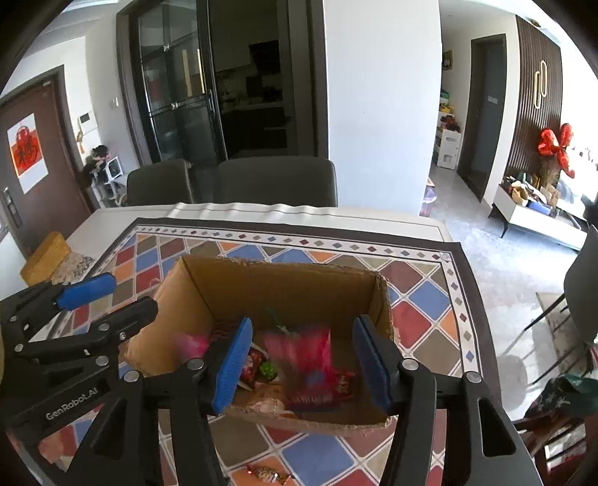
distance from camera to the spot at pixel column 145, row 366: 17.2 cm.
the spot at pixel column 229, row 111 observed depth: 273.5 cm.
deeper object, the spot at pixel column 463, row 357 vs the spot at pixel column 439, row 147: The spot at pixel column 439, row 147.
